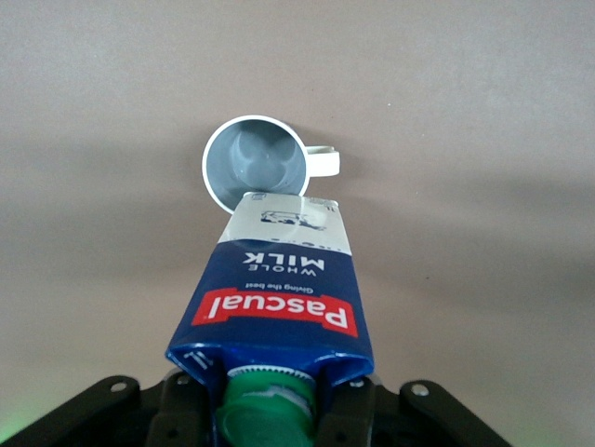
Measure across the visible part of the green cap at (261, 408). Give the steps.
Actual size ≈ 2.7 cm
Opposite edges: (218, 408), (312, 408)
Size in pixels = 312 - 218 = 94 px
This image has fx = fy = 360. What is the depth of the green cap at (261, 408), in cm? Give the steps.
Depth = focal length · actual size / size in pixels = 360 · 2.7 / 94 = 10.3 cm
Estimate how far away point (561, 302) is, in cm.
41.3
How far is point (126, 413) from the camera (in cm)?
10.4
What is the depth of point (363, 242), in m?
0.394
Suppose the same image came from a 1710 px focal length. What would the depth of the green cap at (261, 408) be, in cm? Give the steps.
Depth = focal length · actual size / size in pixels = 1710 · 2.7 / 94 = 49.1 cm
